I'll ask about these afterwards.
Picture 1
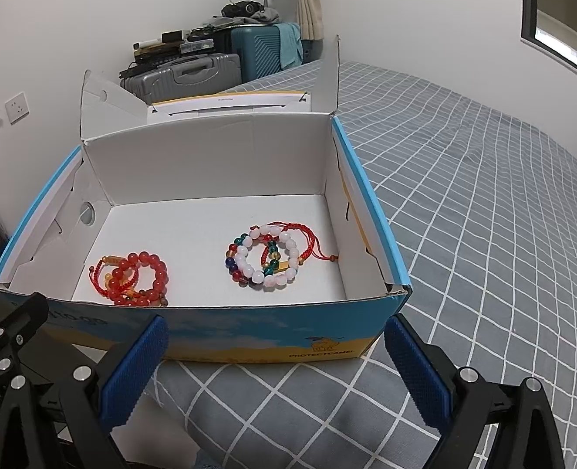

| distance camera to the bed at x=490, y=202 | 41.0 centimetres |
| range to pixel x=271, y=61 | 101.6 centimetres |
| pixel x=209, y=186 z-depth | 34.9 centimetres |
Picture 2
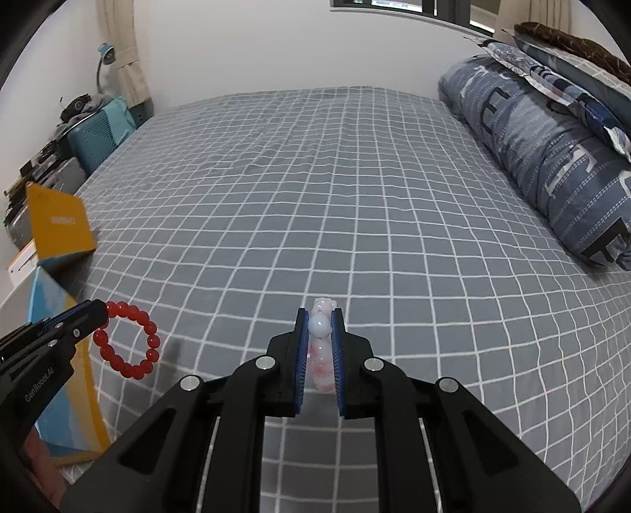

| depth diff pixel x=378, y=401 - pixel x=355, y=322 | -18.6 centimetres |
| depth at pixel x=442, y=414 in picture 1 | 5.5 centimetres |
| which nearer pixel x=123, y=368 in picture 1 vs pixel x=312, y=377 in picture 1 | pixel x=123, y=368 in picture 1 |
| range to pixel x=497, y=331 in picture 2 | 22.5 centimetres |
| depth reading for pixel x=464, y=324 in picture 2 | 23.9 centimetres |
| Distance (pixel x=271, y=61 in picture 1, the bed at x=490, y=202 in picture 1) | 103.9 centimetres |
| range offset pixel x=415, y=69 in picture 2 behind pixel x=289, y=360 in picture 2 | 64.0 centimetres |
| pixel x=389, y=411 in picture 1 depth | 17.1 centimetres |
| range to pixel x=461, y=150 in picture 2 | 58.1 centimetres |
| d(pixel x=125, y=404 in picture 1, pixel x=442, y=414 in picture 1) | 9.8 centimetres |
